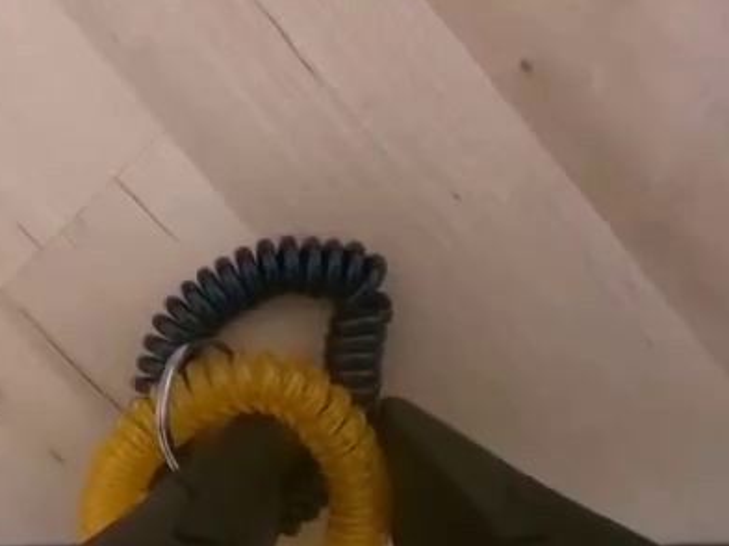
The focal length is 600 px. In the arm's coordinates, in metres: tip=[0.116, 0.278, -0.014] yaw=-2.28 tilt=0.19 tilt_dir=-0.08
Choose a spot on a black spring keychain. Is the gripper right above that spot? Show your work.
Black spring keychain: at (268, 283)
Where the gripper would land: (336, 424)
Offset right in the picture ≈ -0.012 m
Offset up in the picture ≈ 0.026 m
Picture right, in the arm's axes = (cos(yaw), sin(yaw)) = (cos(-2.28), sin(-2.28)) = (-0.651, -0.759)
Picture up, in the arm's axes = (-sin(yaw), cos(yaw)) = (0.759, -0.651)
Move = offset right * picture right + offset up * picture up = -0.012 * (-0.651, -0.759) + 0.026 * (0.759, -0.651) = (0.028, -0.008) m
New position = tip + move = (0.116, 0.278) + (0.028, -0.008) = (0.144, 0.270) m
Length of the move = sqrt(0.028^2 + (-0.008)^2) = 0.029 m
Lined up (within 0.02 m)? 0.029 >= 0.02, so no
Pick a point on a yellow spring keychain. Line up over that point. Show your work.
Yellow spring keychain: at (321, 420)
Where the gripper would land: (336, 424)
Offset right in the picture ≈ -0.002 m
Offset up in the picture ≈ 0.005 m
Picture right, in the arm's axes = (cos(yaw), sin(yaw)) = (cos(-2.28), sin(-2.28)) = (-0.651, -0.759)
Picture up, in the arm's axes = (-sin(yaw), cos(yaw)) = (0.759, -0.651)
Move = offset right * picture right + offset up * picture up = -0.002 * (-0.651, -0.759) + 0.005 * (0.759, -0.651) = (0.005, -0.002) m
New position = tip + move = (0.116, 0.278) + (0.005, -0.002) = (0.121, 0.276) m
Length of the move = sqrt(0.005^2 + (-0.002)^2) = 0.005 m
Lined up to begin with (within 0.02 m)? 0.005 < 0.02, so yes
